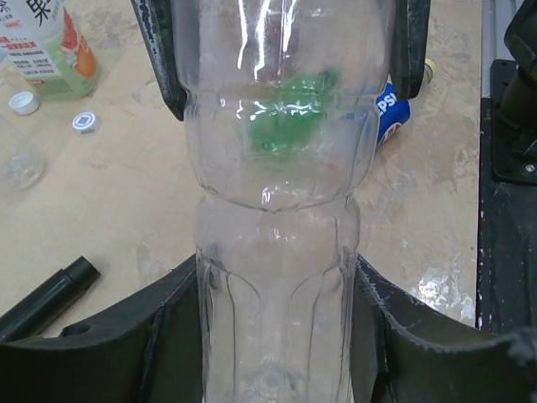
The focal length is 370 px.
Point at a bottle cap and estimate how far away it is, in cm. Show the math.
Location: (24, 103)
Endpoints: (16, 111), (33, 94)
Size in pixels = sqrt((33 - 16)^2 + (111 - 94)^2) = 24 px
True size ≈ 3.2 cm
Distance from the camera = focal length * true size / size in pixels = 370 * 3.2 / 24 = 49.3 cm
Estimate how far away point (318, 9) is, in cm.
7.5
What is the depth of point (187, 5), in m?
0.08
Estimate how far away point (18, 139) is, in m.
0.42
